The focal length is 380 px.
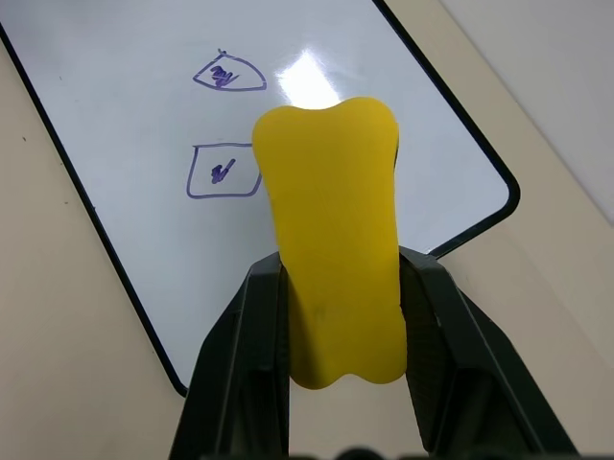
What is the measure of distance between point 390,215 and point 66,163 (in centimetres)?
20.6

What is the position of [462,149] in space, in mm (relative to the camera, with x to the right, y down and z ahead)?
(77, -39, 182)

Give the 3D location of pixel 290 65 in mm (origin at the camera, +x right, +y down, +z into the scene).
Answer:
(-6, -87, 199)

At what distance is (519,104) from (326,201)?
0.538 ft

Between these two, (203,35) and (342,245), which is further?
(203,35)

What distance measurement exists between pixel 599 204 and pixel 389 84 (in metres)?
0.123

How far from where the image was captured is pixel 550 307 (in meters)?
0.190

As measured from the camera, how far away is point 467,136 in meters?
0.182

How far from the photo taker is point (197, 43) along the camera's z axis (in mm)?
208

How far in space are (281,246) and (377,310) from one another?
0.025 meters

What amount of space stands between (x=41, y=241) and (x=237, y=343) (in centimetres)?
19.4

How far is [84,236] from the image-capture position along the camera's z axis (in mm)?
212

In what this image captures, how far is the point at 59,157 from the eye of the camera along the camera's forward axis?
8.58 inches

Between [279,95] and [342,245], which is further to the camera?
[279,95]

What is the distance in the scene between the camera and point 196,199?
0.669ft

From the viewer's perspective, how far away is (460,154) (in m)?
0.181

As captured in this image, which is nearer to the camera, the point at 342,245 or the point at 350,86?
the point at 342,245

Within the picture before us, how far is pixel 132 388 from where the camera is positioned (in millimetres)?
196

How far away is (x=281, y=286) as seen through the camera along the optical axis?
0.263 feet

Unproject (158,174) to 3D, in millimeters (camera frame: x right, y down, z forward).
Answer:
(-79, -30, 208)

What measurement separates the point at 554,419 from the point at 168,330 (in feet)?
0.604
